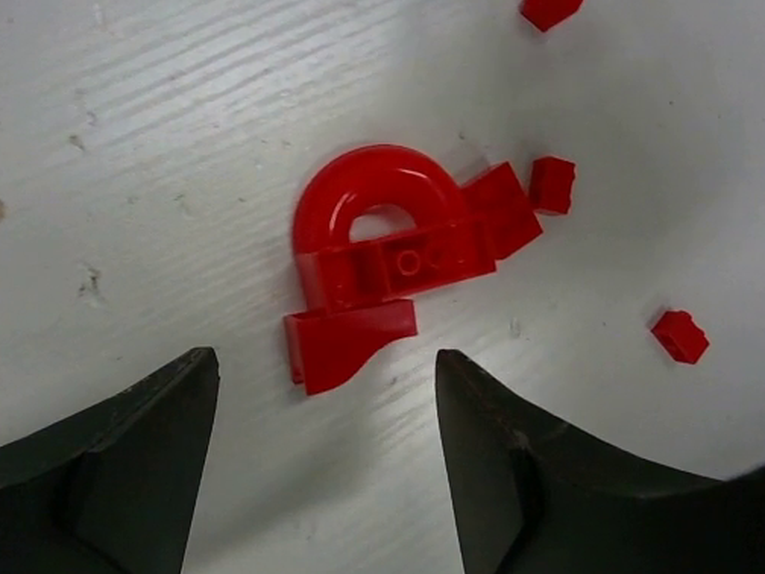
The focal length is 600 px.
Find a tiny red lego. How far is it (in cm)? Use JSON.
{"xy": [551, 182], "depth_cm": 17.7}
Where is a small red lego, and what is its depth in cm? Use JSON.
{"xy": [676, 330], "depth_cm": 19.4}
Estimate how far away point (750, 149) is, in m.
0.208
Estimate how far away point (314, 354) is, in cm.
15.0
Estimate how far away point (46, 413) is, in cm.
14.3
